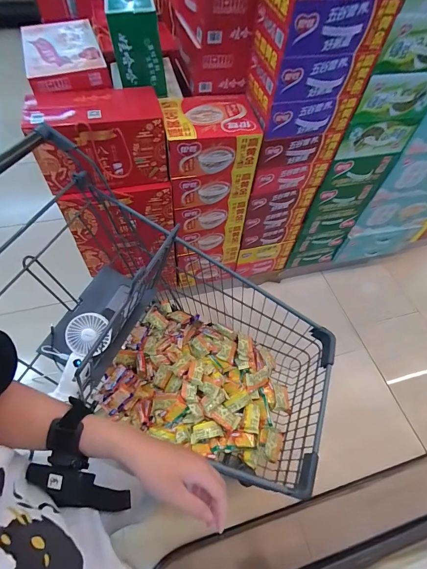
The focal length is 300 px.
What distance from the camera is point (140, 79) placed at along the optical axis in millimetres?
866

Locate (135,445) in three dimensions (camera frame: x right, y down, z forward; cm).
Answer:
(-8.7, 18.0, 33.3)

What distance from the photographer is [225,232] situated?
119.2 cm

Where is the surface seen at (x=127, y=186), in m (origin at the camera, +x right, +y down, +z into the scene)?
(-0.263, -0.298, 0.905)

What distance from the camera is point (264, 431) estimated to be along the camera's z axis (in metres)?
0.78

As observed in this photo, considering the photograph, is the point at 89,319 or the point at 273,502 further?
the point at 273,502

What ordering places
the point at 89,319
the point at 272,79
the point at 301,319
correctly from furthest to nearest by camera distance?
the point at 272,79, the point at 301,319, the point at 89,319

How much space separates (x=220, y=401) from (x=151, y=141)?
0.73 meters

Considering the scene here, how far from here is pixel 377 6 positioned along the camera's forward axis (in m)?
0.70

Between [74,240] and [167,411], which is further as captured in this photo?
[74,240]

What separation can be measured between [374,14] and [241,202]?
0.58 metres

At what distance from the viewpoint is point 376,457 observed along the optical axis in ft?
3.82

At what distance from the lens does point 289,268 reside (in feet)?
5.13

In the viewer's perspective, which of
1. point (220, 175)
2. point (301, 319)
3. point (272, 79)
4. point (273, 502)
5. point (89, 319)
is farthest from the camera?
point (273, 502)

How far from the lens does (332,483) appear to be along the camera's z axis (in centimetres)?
109.5

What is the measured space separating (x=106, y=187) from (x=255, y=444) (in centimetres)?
80.0

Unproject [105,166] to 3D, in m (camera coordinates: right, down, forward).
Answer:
(-0.304, -0.330, 0.834)

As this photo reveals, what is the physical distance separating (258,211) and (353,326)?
81.0 cm

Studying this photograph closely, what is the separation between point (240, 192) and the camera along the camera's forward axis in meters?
1.04

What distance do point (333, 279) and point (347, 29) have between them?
1.19 meters

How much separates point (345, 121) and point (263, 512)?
1.33 meters

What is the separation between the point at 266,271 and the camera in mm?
1516

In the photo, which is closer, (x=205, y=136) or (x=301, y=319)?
(x=301, y=319)
